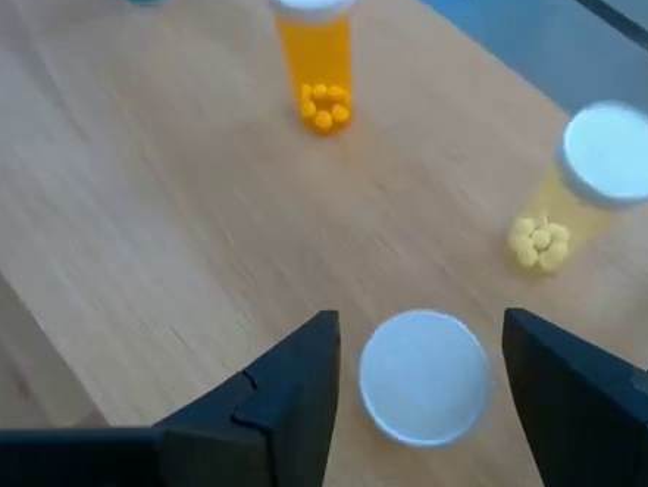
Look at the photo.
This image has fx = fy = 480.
With y pointing up, when moving the mouse from the yellow bottle at (x=592, y=180) to the orange bottle at (x=312, y=55), is the vertical offset positive or negative?
A: negative B: positive
-> B
From the camera's view, would pushing the yellow bottle at (x=592, y=180) on its right side make it slide toward the orange bottle at (x=312, y=55)?
A: no B: yes
-> B
Which of the yellow bottle at (x=592, y=180) or the orange bottle at (x=312, y=55) survives longer if the picture is cropped upward from its bottom?
A: the yellow bottle B: the orange bottle
-> B
A hand reaching in from which edge of the photo is more likely to knock the yellow bottle at (x=592, y=180), left or right?
A: right B: left
-> A
